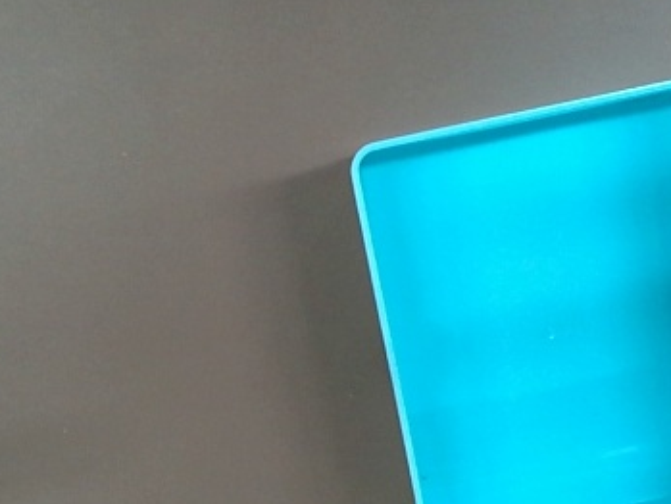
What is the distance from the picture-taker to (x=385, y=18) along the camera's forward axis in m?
0.488

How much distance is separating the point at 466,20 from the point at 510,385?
25.3cm

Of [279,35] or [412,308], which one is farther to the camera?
[412,308]

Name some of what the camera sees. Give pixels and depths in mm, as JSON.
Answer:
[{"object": "turquoise bin", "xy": [554, 329], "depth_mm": 527}]

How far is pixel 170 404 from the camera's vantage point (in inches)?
20.71

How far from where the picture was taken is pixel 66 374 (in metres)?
0.519

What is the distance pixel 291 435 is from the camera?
534mm

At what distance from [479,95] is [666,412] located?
0.883ft

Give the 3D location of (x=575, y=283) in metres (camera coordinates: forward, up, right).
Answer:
(0.522, -0.023, 0.168)

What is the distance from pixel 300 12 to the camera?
19.09 inches

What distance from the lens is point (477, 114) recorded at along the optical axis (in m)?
0.500

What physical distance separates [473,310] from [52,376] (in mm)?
301

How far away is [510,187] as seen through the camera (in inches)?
20.05

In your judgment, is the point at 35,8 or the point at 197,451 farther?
the point at 197,451

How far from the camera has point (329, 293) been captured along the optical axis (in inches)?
20.34

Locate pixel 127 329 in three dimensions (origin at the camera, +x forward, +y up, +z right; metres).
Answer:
(0.516, -0.055, -0.145)

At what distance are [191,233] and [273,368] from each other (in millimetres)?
111
